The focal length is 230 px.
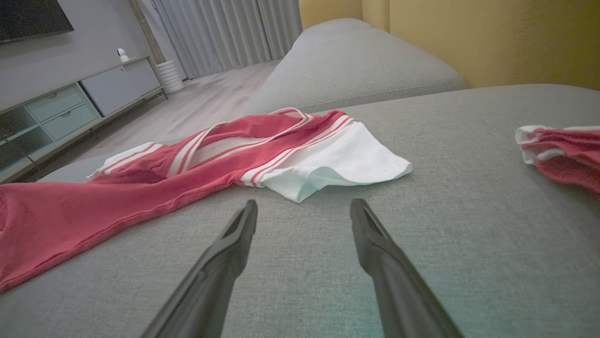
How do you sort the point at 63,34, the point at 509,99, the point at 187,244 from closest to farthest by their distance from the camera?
the point at 187,244 → the point at 509,99 → the point at 63,34

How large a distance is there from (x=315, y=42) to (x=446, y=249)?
1.220 m

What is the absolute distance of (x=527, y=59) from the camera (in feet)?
1.328

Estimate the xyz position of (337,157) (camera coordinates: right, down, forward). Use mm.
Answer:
(37, -30, 232)

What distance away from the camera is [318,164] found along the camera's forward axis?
8.94 inches

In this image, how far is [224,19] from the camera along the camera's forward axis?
9.951 feet

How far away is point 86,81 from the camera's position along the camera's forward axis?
70.30 inches

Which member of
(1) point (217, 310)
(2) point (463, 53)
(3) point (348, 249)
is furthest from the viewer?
(2) point (463, 53)

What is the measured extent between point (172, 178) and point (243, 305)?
15.4 cm

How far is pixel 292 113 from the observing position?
29.5 centimetres

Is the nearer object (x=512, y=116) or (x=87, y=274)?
(x=87, y=274)

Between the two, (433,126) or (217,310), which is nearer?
(217,310)

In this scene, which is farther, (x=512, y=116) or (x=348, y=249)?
(x=512, y=116)

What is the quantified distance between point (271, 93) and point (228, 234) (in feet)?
1.983

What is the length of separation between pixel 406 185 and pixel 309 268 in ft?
0.348

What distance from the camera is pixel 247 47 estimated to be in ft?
10.534

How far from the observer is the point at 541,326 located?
10.7 centimetres

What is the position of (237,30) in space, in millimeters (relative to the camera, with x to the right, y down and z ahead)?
(-856, -2136, 3104)

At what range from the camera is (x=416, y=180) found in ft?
0.637

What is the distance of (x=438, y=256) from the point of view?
0.143m

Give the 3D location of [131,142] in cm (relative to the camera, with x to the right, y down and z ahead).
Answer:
(-125.1, -33.6, 169.7)

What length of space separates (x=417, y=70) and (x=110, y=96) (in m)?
2.480

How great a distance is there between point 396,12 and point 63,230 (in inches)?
56.41
